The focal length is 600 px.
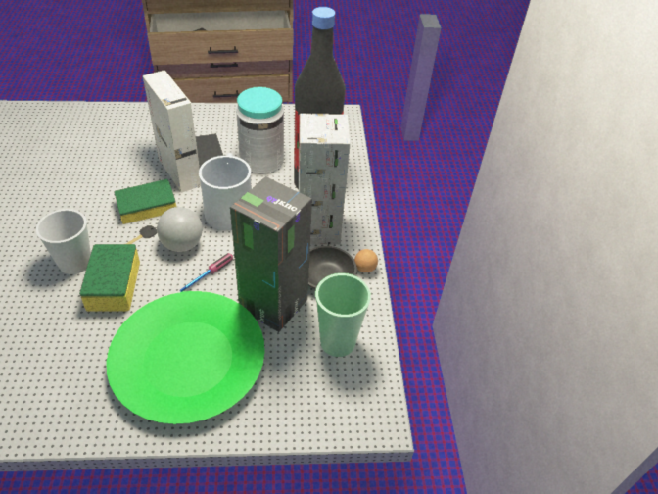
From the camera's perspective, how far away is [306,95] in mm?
882

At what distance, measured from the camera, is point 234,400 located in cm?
72.9

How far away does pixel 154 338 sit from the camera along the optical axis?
0.800 meters

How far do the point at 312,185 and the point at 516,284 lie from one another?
507 mm

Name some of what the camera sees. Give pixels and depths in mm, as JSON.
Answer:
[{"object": "ball", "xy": [179, 229], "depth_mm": 866}, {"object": "box", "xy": [173, 129], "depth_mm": 912}, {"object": "mug", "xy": [223, 197], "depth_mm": 897}]

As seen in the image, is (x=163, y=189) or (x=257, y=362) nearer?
(x=257, y=362)

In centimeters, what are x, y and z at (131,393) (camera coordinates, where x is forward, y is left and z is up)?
(73.2, 24.0, -17.8)

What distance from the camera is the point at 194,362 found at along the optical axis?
2.554 feet

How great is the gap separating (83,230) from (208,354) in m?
0.246

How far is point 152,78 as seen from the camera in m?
0.934

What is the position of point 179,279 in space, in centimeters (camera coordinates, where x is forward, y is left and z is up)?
(87.6, 21.7, -4.8)

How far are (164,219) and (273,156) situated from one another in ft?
0.775

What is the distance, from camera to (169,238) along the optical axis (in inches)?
34.23

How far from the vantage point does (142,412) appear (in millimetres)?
712

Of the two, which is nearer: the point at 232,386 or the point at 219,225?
the point at 232,386

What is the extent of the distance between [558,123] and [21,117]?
95.6 cm

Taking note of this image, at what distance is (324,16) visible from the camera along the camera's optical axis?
0.815m
